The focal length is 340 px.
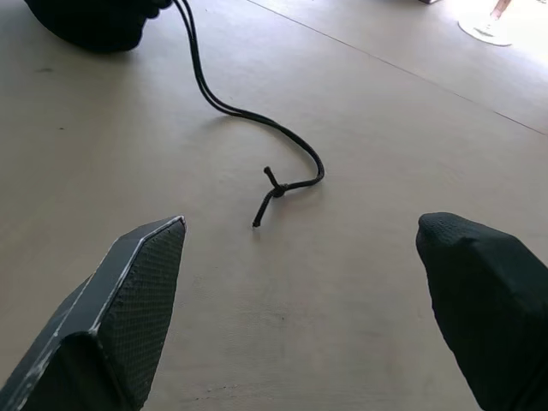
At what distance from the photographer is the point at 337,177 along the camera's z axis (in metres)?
0.188

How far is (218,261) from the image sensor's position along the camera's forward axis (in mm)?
140

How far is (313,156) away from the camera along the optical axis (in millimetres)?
194

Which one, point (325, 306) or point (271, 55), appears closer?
point (325, 306)

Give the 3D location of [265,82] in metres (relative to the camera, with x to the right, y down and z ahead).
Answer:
(-0.003, -0.085, 0.233)

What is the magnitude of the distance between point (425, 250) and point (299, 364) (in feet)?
0.206

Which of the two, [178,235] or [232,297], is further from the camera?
[232,297]

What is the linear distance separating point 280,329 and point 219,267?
0.113ft

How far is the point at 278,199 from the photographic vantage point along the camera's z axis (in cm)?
17.0

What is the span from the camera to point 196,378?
4.38 inches

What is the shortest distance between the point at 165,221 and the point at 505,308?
0.258ft

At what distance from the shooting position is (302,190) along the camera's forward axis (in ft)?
0.580

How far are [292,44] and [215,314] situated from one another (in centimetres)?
23.7

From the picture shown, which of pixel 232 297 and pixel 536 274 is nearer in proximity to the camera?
pixel 536 274

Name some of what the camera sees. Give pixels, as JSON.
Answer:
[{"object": "thin black cord", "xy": [275, 184]}]

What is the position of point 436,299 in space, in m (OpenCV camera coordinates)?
(0.043, 0.024, 0.087)

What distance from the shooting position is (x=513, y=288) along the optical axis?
6.1 cm

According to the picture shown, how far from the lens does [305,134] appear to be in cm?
20.8
